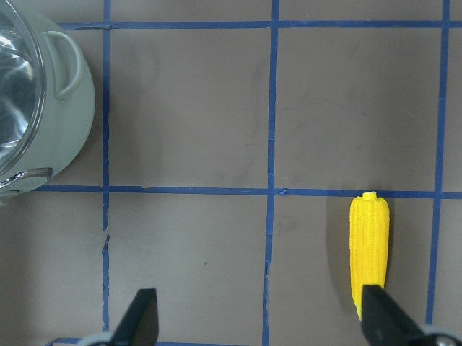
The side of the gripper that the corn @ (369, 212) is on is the right.
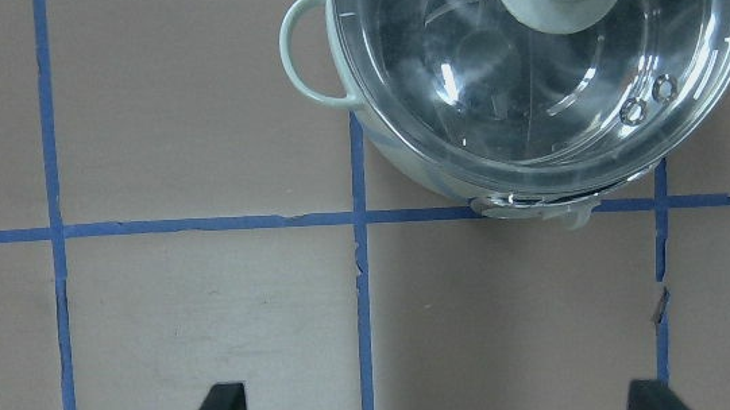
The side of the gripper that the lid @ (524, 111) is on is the right.
